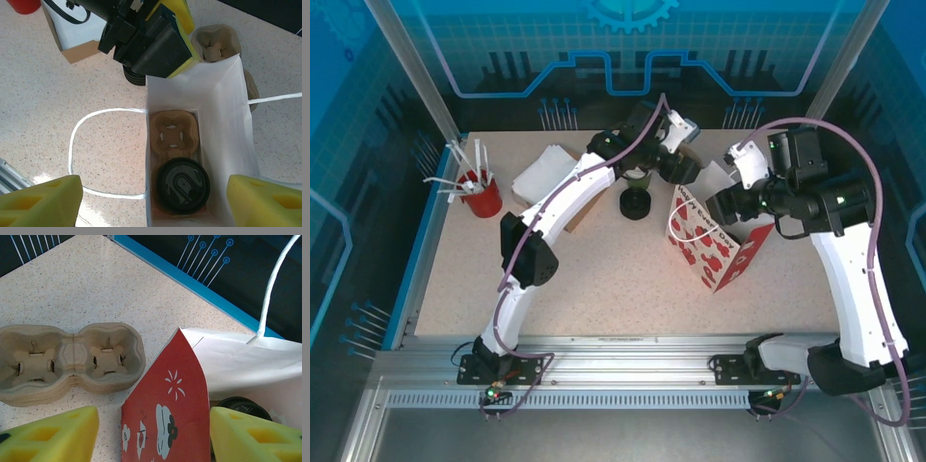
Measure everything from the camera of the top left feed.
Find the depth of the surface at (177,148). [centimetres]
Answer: About 42 cm.
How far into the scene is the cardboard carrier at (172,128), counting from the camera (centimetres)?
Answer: About 45 cm.
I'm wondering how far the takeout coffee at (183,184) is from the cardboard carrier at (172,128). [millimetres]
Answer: About 169 mm.
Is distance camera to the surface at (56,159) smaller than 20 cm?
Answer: No.
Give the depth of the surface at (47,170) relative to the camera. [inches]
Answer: About 17 in.
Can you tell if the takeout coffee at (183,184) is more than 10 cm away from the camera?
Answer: Yes.
